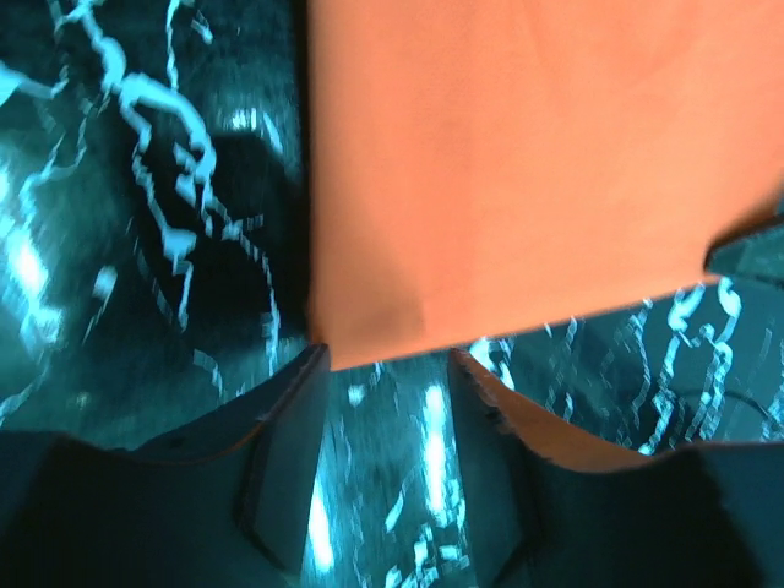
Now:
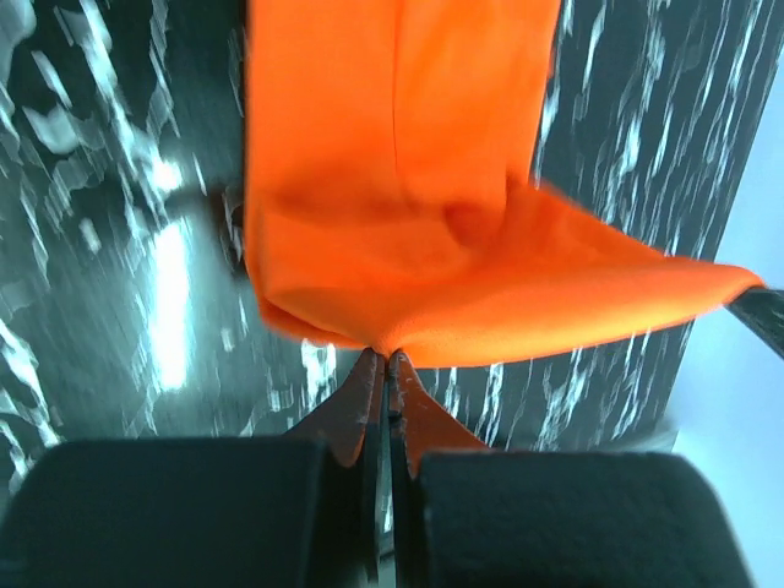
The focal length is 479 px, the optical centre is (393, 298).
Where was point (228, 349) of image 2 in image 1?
[358, 404]
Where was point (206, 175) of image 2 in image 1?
[282, 127]
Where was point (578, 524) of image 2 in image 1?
on the gripper
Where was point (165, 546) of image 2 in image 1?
on the gripper
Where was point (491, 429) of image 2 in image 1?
[709, 424]
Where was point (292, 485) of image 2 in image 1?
on the gripper
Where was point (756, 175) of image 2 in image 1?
out of view
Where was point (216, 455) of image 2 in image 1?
on the gripper
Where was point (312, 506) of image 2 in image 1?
on the gripper
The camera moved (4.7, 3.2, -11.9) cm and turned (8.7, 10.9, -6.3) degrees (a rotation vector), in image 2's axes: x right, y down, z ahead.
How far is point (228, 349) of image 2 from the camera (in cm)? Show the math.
In image 1: (358, 404)
Lens distortion: small
Corrected for the turn = (358, 404) rotated by (-8.7, -10.9, 6.3) degrees = (243, 479)
Parallax in y = 479 - 349 = 130 px
Pixels from centre = 479 - 298 = 181 px
Depth = (focal length · move down - pixels from centre · move ahead) / parallax = (479 · 3.2 - 181 · (-11.9)) / 130 = (1532.8 - (-2153.9)) / 130 = 3686.7 / 130 = 28.4 cm
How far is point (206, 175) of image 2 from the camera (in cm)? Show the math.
In image 1: (282, 127)
Lens distortion: small
Corrected for the turn = (282, 127) rotated by (-8.7, -10.9, 6.3) degrees = (204, 182)
Parallax in y = 182 - 175 = 7 px, too small to triangulate
Depth ≈ 24.7 cm
